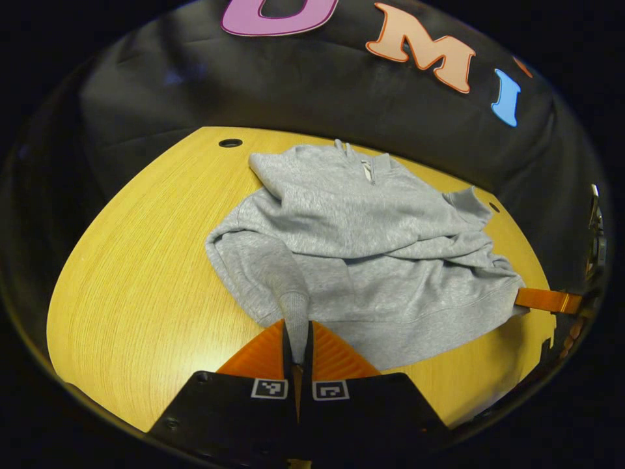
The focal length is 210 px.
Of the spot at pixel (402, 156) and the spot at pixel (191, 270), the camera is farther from the spot at pixel (402, 156).
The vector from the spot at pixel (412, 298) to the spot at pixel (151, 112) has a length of 72.2 centimeters.
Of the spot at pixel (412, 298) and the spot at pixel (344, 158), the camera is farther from the spot at pixel (344, 158).
